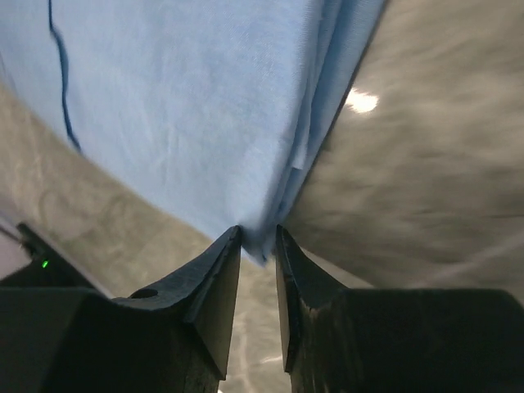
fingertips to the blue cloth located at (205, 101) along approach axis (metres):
0.037
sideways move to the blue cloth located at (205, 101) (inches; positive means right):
-0.9
